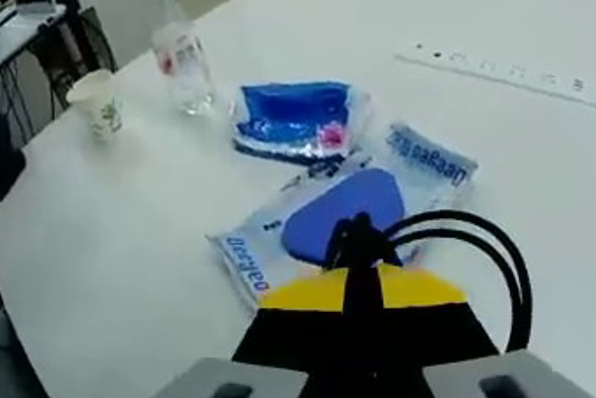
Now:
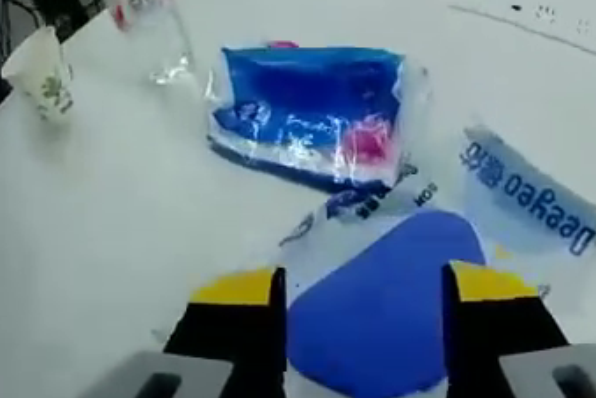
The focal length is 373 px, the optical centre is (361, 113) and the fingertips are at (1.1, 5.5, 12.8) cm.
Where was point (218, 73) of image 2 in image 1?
[238, 101]
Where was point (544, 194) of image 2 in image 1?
[433, 154]
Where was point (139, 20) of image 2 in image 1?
[181, 67]
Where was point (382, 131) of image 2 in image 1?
[340, 128]
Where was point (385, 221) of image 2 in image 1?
[342, 176]
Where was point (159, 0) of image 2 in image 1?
[195, 55]
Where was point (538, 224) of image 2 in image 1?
[432, 172]
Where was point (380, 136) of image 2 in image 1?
[340, 132]
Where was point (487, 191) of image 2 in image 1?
[402, 157]
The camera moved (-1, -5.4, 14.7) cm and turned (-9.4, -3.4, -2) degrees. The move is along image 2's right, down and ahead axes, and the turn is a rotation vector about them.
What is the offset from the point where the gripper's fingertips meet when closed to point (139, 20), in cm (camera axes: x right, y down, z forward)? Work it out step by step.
Same point in image 1: (181, 67)
Lens distortion: too large to triangulate
Depth by eye ~ 24.8 cm
Right of the camera ~ -17.3 cm
Down from the camera ~ -7.3 cm
From the fingertips = (right, down, depth) - fingertips = (-17.3, -7.3, 24.8) - (1.1, 5.5, 12.8) = (-18.4, -12.8, 12.0) cm
Between the fingers? no
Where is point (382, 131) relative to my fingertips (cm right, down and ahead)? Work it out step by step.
Same point in image 1: (340, 128)
Lens distortion: small
Without the rotation = (340, 128) rotated by (9.4, 3.4, 2) degrees = (363, 66)
Shift in y = 66 - 131 = -65 px
Pixels from centre = 66 - 113 = -47 px
Depth = (focal length * move down - pixels from centre * move ahead) / shift = (373 * (-5.4) - (-47) * 14.7) / (-65) = (-2014.2 - (-690.9)) / (-65) = -1323.3 / (-65) = 20.4 cm
Right of the camera = (x - centre x) * depth / focal length = (382 - 361) * 20.4 / 373 = 1.1 cm
Down from the camera = (y - centre y) * depth / focal length = (131 - 113) * 20.4 / 373 = 1.0 cm
From the fingertips = (right, down, depth) - fingertips = (1.1, 1.0, 20.4) - (1.1, 5.5, 12.8) = (0.0, -4.5, 7.6) cm
Between the fingers? no
